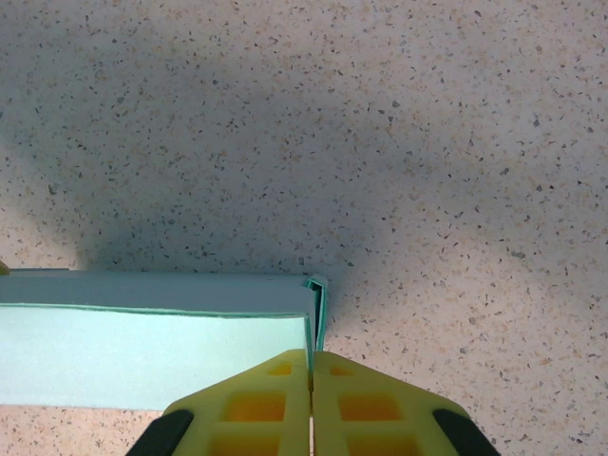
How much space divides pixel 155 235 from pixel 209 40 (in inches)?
4.94

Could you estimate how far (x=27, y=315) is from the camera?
0.11m

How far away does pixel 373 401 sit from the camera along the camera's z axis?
71mm

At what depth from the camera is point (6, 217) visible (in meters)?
0.24

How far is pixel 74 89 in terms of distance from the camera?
0.784ft

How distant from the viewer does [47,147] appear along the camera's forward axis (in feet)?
0.79

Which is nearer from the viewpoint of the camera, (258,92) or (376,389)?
(376,389)

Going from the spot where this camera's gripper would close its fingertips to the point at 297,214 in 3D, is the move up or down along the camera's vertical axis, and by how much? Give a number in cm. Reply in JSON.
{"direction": "up", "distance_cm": 4.5}

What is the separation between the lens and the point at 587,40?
20.5 cm

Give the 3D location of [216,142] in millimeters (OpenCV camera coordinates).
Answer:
(-54, -54, 226)

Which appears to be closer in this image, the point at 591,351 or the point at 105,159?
the point at 591,351

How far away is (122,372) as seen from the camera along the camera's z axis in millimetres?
115

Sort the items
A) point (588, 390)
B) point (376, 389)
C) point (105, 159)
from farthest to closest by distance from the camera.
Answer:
point (105, 159) → point (588, 390) → point (376, 389)

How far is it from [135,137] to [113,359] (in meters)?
0.16

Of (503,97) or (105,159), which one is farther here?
(105,159)

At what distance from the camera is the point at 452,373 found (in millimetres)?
205

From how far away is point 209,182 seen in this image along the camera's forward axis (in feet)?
0.74

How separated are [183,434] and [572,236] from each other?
0.22 meters

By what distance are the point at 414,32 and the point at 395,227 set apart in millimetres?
115

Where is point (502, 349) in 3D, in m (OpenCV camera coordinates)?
(0.108, 0.065, 0.203)

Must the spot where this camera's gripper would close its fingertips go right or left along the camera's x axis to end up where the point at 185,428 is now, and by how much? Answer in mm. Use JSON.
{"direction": "left", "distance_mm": 20}

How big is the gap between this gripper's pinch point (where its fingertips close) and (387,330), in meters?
0.13

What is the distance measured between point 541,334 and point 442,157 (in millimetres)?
111

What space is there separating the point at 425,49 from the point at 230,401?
0.711 ft

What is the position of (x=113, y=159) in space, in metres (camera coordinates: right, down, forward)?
(-0.121, -0.046, 0.234)

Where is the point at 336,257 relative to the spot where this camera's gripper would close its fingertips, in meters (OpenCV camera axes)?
(0.017, -0.020, 0.122)

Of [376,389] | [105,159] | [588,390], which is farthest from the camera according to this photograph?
[105,159]
